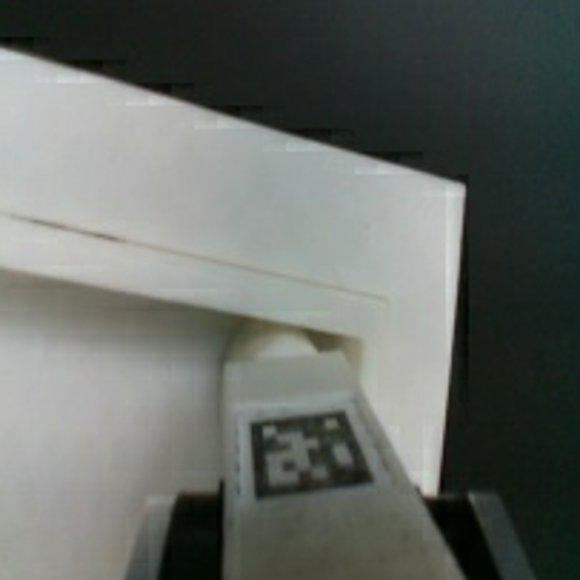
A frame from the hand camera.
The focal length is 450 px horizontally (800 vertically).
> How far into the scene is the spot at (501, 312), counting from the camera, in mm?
Maybe 162 millimetres.
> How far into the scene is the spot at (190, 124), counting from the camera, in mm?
Maybe 107 millimetres.
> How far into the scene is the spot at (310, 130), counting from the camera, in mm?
Maybe 143 millimetres.
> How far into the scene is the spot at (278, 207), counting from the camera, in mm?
Maybe 114 millimetres.
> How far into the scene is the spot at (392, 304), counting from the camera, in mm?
Maybe 122 millimetres.
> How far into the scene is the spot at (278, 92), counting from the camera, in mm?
Maybe 140 millimetres.
